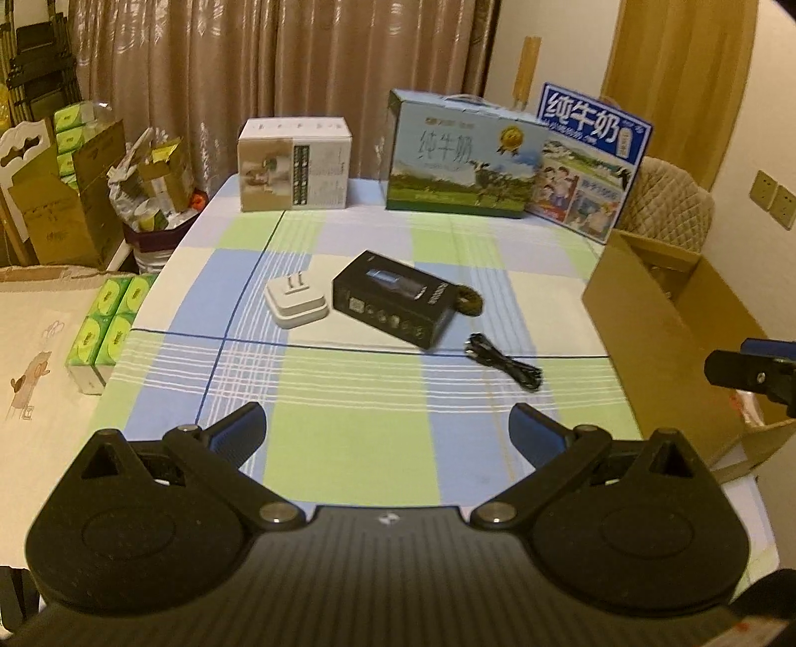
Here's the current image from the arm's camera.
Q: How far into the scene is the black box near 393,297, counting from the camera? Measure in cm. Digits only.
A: 39.8
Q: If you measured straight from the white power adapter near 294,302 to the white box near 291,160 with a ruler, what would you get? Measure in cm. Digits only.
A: 27.2
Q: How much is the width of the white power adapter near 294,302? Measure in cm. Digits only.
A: 6.2
